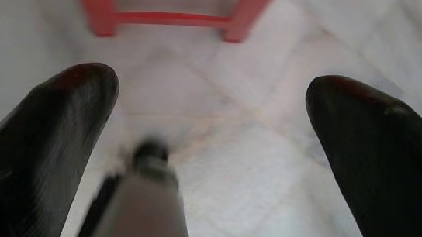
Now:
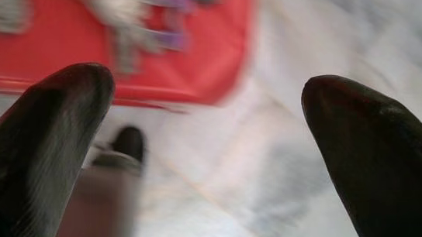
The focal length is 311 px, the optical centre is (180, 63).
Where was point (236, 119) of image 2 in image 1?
[287, 47]
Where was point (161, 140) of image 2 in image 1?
[216, 69]
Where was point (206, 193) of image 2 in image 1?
[263, 119]
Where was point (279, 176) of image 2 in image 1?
hidden
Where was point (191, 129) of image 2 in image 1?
[244, 57]
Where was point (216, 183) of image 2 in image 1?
[272, 109]
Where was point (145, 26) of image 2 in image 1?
out of view
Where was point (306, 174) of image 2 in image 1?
hidden
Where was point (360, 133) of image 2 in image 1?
on the gripper
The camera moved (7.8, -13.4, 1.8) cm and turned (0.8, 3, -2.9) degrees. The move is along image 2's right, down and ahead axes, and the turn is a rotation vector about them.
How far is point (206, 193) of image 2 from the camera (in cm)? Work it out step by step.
Match in image 1: (263, 119)
Lens distortion: small
Corrected for the turn = (263, 119) rotated by (-0.8, -3, 2.9) degrees = (243, 126)
Disparity in y = 126 - 193 = -67 px
Pixels from centre = 126 - 63 = 63 px
Depth = (focal length * move down - pixels from centre * move ahead) / disparity = (311 * (-13.4) - 63 * 1.8) / (-67) = (-4167.4 - 113.4) / (-67) = -4280.8 / (-67) = 63.9 cm
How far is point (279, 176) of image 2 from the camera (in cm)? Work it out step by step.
Match in image 1: hidden, so can't triangulate
Depth by eye ≈ 65.6 cm
